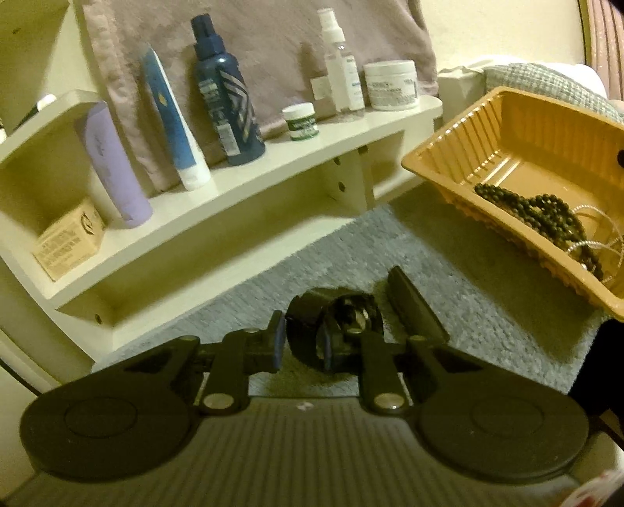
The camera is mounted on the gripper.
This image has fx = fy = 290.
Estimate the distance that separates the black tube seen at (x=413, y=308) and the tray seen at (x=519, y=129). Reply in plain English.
It's about 29.4 cm.

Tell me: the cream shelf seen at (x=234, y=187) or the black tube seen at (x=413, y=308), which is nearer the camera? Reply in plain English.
It looks like the black tube is nearer.

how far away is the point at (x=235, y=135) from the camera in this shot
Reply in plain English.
Looks like 24.6 cm.

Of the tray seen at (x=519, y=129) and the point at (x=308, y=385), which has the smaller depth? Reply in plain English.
The point at (x=308, y=385) is nearer.

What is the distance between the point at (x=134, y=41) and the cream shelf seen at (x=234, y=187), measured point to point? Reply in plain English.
I get 18.0 cm.

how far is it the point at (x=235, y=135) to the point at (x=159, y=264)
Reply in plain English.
The distance is about 17.9 cm.

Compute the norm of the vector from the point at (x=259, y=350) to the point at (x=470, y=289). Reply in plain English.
Around 18.3 cm.

